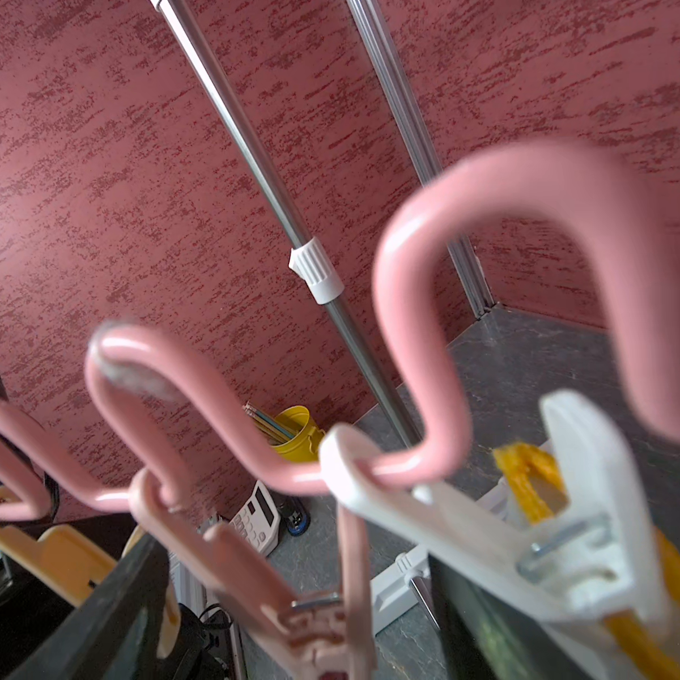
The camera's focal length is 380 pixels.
end effector approach offset of the white plastic clip near (308, 263): 0.25 m
